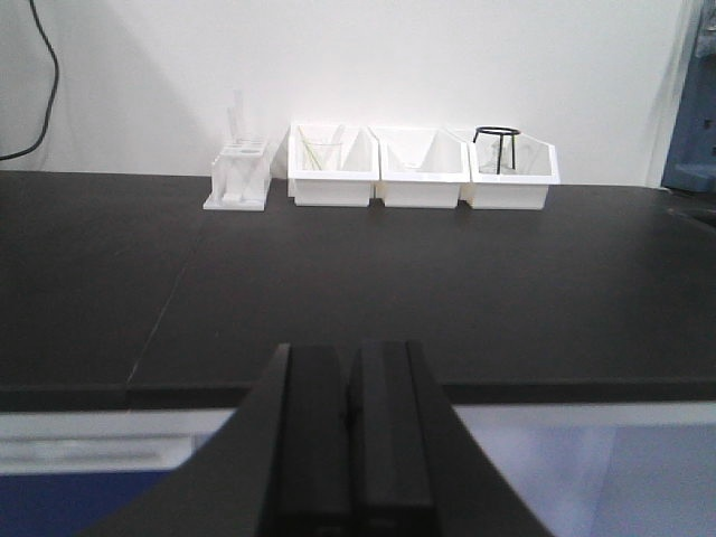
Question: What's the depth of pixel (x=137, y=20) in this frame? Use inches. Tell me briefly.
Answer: Estimated at 40.0 in.

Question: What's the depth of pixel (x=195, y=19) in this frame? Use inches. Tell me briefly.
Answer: Estimated at 40.2 in.

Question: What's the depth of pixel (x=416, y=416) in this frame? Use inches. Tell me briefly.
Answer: Estimated at 3.6 in.

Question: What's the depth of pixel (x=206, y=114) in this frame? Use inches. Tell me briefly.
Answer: Estimated at 42.7 in.

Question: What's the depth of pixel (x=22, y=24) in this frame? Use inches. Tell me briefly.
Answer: Estimated at 39.3 in.

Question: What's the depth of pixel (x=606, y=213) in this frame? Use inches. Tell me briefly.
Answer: Estimated at 38.3 in.

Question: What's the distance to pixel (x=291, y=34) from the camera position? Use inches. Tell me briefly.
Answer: Pixel (x=291, y=34) sits about 41.1 in away.

